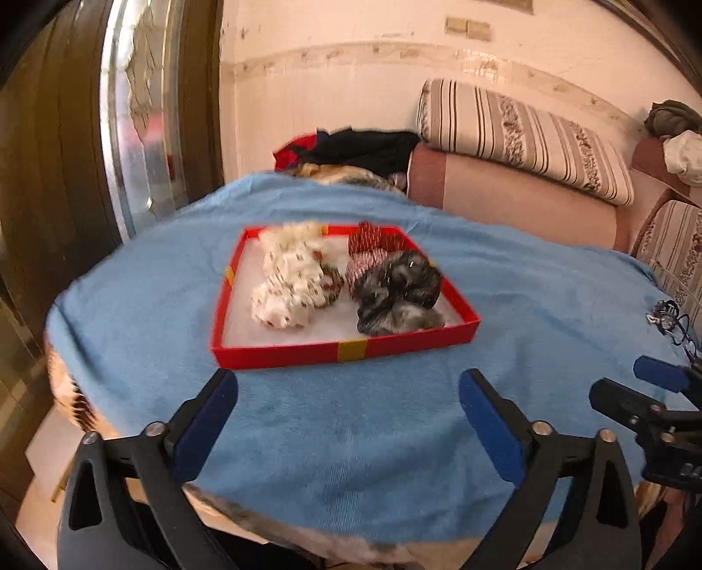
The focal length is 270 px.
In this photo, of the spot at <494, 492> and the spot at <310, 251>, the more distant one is the spot at <310, 251>.
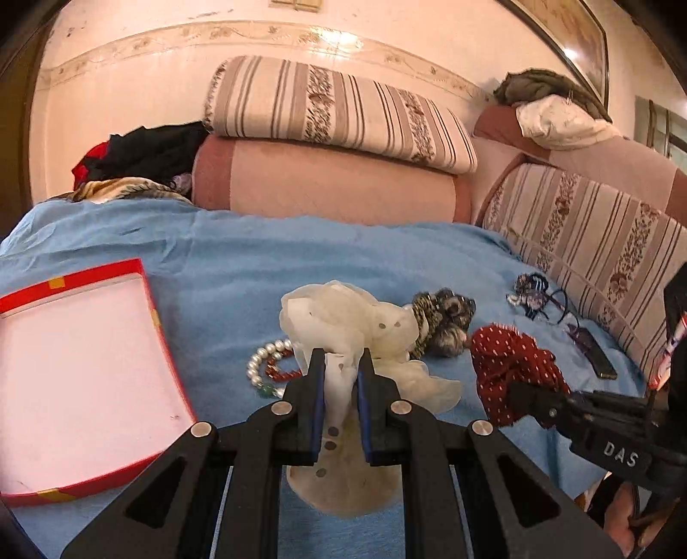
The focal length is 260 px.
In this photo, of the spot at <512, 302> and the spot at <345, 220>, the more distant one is the spot at <345, 220>.
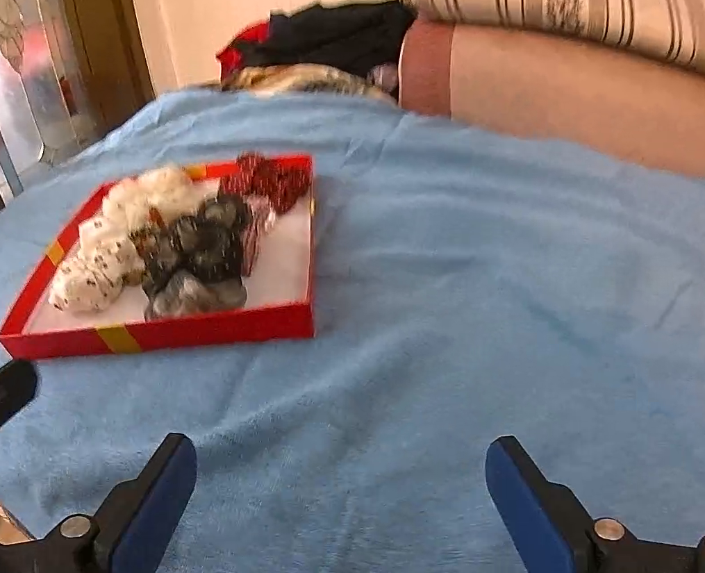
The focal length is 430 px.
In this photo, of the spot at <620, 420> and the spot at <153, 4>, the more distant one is the spot at <153, 4>.
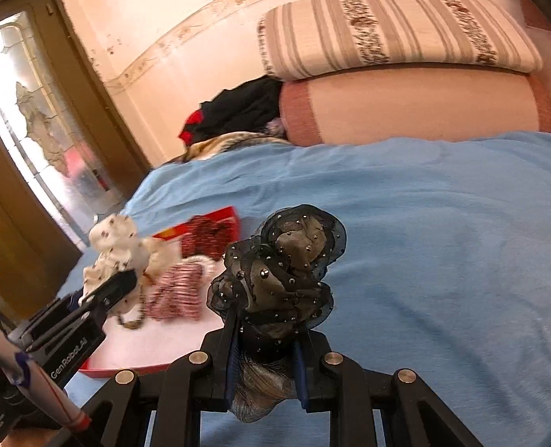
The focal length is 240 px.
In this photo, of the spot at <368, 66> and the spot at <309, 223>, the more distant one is the spot at <368, 66>.
